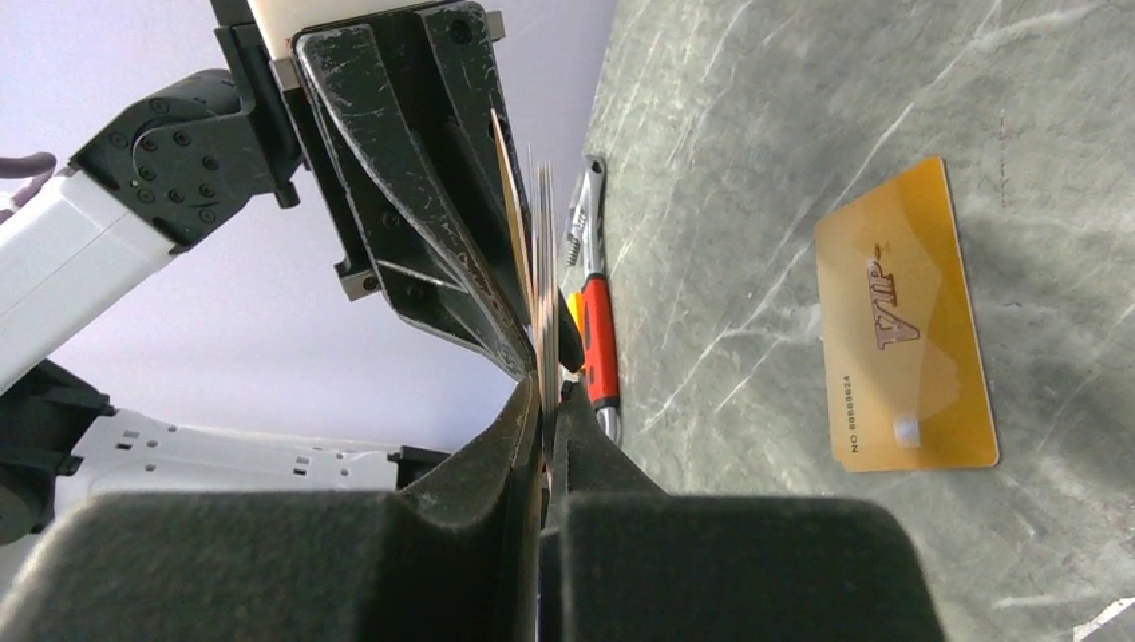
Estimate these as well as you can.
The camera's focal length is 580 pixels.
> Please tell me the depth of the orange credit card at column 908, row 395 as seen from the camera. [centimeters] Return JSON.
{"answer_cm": 16.5}
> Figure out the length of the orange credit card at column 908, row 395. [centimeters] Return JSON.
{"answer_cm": 8.6}
